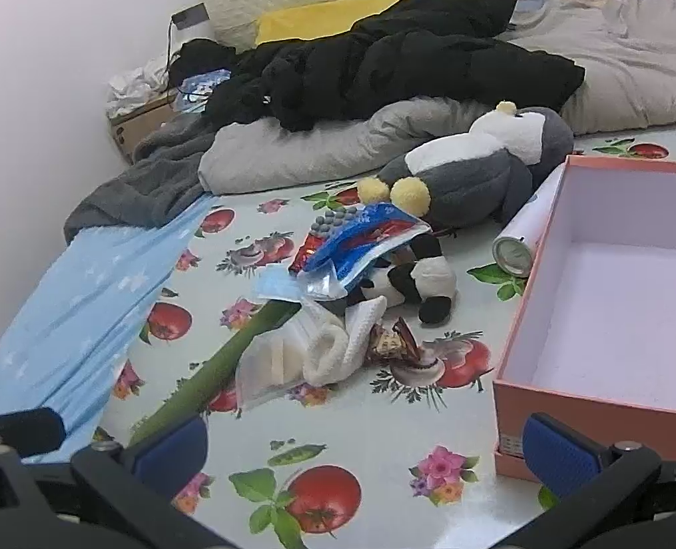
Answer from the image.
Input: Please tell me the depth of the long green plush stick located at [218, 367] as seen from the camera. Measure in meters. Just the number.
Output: 0.552
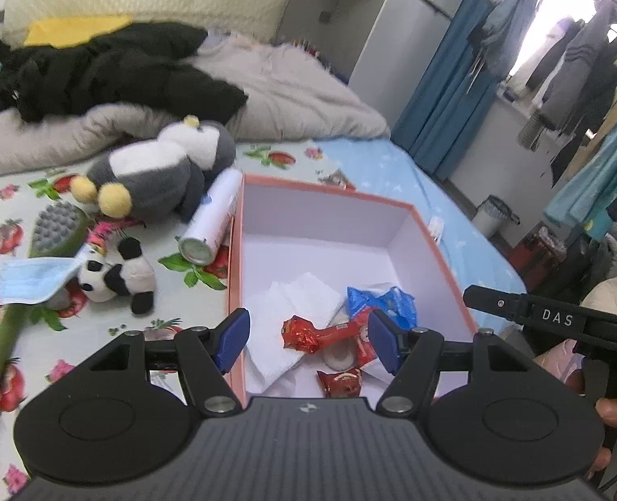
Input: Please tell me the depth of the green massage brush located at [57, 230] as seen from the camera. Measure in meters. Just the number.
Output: 0.332
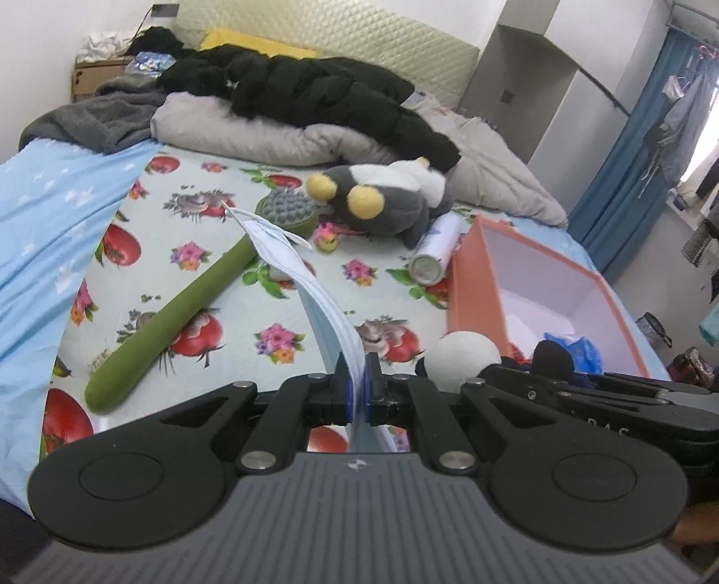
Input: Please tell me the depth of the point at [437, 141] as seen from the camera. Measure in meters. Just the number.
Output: 0.712
